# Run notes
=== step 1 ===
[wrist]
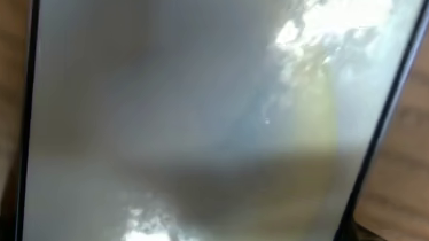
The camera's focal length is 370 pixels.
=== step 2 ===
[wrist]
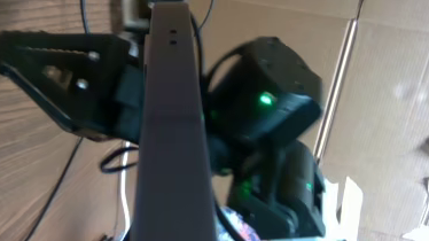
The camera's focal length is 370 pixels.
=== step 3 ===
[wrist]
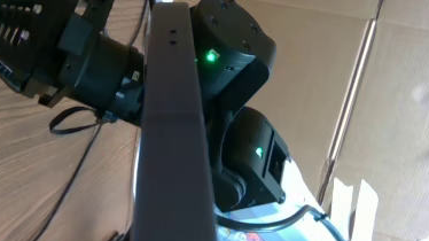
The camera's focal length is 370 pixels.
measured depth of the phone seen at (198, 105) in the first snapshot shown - 0.08 m
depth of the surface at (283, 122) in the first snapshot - 0.09 m
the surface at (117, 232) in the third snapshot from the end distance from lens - 0.09 m
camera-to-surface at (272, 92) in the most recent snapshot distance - 1.05 m
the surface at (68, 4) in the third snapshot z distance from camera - 0.25 m
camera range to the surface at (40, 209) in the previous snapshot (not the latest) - 0.47 m
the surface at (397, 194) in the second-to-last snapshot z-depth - 1.06 m
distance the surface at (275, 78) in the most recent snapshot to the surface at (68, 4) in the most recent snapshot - 0.84 m
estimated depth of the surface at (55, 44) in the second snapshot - 0.24 m
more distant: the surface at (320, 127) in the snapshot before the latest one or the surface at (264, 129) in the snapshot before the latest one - the surface at (320, 127) in the snapshot before the latest one
